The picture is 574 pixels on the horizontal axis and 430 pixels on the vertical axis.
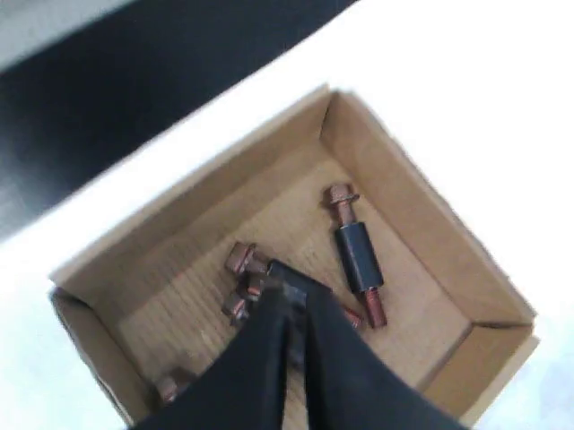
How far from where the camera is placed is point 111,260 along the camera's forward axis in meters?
0.20

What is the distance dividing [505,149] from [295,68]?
143 millimetres

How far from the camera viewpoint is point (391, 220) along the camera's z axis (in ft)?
0.80

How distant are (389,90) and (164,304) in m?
0.18

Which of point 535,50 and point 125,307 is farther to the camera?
point 535,50

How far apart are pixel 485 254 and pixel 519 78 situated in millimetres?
147

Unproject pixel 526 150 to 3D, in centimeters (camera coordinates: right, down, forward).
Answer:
(15.3, -3.0, 28.7)

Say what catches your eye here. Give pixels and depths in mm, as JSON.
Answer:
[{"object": "cardboard box", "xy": [421, 225], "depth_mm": 230}]

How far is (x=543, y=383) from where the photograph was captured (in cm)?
24.8

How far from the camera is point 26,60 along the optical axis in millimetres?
236

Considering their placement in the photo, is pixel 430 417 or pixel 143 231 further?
pixel 143 231

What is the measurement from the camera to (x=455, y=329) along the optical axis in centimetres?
24.3

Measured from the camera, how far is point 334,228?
24.5 centimetres

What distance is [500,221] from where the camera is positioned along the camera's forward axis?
270 millimetres

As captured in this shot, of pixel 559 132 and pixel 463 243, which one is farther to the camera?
pixel 559 132

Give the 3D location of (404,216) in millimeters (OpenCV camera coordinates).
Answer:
(62, 11, 235)

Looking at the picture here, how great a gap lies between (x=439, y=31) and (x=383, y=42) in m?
0.04

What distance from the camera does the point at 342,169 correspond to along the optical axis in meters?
0.25
